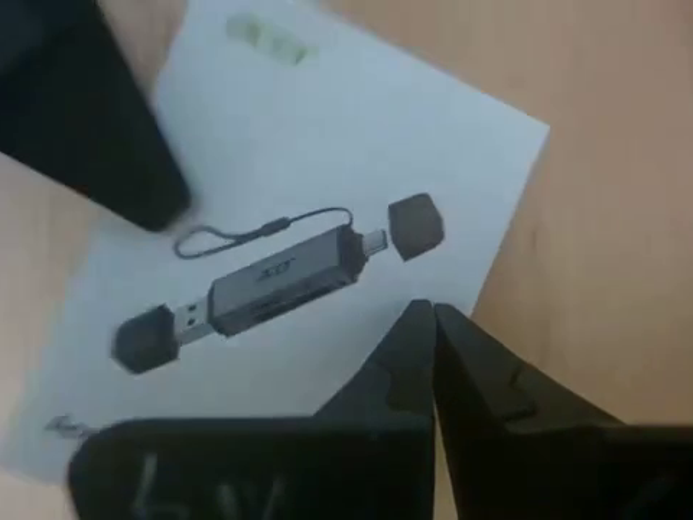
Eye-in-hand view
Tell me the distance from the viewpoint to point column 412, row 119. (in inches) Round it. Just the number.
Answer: 5
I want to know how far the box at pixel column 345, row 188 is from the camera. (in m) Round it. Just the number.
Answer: 0.12
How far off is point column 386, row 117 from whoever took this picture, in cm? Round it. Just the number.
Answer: 12
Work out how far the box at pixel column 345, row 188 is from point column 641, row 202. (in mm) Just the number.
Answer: 69
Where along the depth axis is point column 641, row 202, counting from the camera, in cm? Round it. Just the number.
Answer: 10
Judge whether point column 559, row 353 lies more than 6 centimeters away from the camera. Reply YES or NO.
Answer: YES
